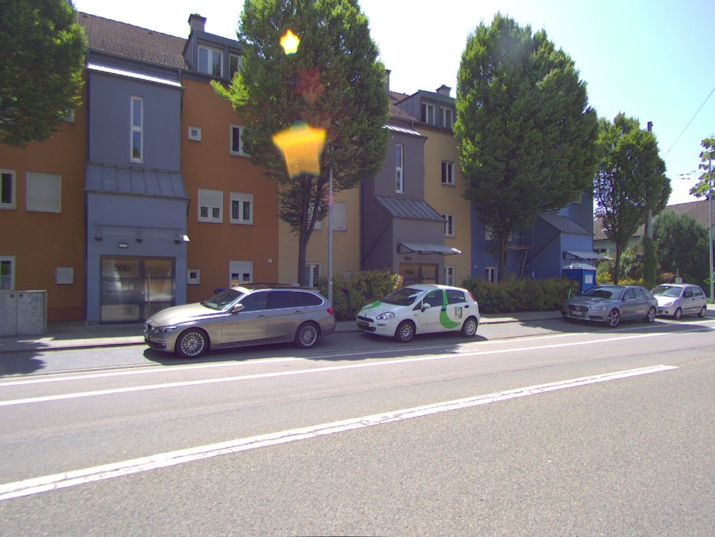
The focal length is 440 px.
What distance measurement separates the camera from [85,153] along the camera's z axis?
1417 cm

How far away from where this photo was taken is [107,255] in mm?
13281

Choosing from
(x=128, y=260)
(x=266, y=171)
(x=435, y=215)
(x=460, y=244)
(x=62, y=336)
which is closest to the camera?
(x=62, y=336)

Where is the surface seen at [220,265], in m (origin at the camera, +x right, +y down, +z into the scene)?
(-5.49, -0.12, 17.51)

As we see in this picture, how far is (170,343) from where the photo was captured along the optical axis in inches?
354

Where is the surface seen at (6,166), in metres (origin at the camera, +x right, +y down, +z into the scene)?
(-11.46, -3.19, 13.99)

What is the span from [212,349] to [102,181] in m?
7.33

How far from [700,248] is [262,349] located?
3601 centimetres

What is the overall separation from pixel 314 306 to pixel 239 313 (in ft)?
6.66

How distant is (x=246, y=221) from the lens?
1801 centimetres

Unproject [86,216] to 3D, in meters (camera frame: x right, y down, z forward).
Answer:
(-8.15, -1.50, 12.96)

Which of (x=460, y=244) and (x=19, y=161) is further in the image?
(x=460, y=244)

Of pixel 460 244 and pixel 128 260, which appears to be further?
pixel 460 244

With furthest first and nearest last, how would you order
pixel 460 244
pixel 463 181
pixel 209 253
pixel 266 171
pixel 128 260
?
pixel 460 244 > pixel 463 181 > pixel 209 253 > pixel 266 171 > pixel 128 260

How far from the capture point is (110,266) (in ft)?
43.7

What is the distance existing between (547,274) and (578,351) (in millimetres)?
13666

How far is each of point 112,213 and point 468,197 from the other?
15543mm

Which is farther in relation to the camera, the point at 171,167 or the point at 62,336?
the point at 171,167

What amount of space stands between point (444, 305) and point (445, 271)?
1113 centimetres

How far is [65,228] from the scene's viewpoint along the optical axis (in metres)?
14.8

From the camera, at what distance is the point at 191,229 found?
16.9 metres

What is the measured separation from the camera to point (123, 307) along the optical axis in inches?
532

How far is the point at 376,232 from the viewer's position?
63.5 feet
